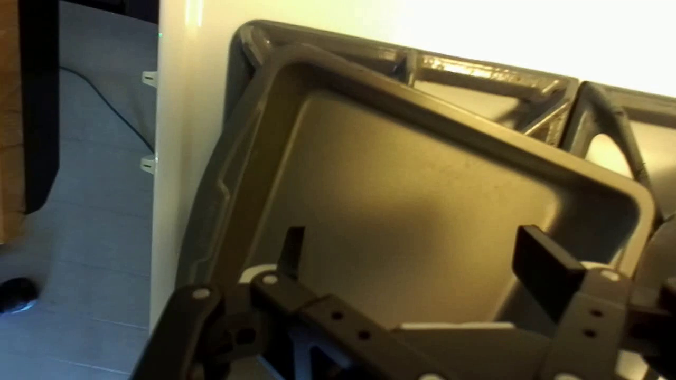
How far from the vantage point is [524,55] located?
10.01 inches

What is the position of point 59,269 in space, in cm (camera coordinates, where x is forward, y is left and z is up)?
(136.1, 98.6, -27.1)

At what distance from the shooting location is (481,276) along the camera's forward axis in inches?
10.81

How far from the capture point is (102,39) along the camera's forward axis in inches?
44.63

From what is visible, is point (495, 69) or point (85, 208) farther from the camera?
point (85, 208)

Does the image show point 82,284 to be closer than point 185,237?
No

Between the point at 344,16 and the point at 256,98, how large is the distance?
8.7 centimetres

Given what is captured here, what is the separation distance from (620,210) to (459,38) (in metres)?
0.140

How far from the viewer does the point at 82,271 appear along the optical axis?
135.8 cm

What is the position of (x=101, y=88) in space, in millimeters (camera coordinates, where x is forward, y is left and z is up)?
(1176, 725, 315)

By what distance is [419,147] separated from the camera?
251mm

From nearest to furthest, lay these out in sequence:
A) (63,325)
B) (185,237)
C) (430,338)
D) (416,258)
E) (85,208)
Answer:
(430,338), (185,237), (416,258), (85,208), (63,325)

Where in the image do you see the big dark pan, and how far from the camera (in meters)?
(390,158), 0.254 meters

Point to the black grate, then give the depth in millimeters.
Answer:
(414,65), 236 millimeters

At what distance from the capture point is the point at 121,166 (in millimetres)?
1241

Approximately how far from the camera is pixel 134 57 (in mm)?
1142

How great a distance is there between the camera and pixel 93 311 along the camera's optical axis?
55.31 inches

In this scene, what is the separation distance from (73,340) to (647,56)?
5.930 ft

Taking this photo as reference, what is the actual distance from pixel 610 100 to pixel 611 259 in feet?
0.346
